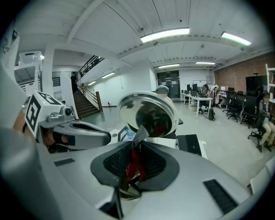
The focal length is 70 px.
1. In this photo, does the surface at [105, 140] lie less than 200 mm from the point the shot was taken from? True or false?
True.
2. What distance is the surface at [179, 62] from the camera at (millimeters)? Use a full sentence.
The surface at [179, 62] lies at roughly 3004 mm from the camera.
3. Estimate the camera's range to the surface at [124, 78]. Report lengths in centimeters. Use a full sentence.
In this image, the depth of the surface at [124, 78] is roughly 398.6 cm.
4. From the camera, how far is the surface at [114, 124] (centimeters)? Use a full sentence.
The surface at [114, 124] has a depth from the camera of 253.5 cm.
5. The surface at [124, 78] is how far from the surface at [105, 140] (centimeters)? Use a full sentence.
The surface at [105, 140] and the surface at [124, 78] are 447.5 cm apart.
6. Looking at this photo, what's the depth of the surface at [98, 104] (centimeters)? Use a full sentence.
The camera sees the surface at [98, 104] at a depth of 380.4 cm.
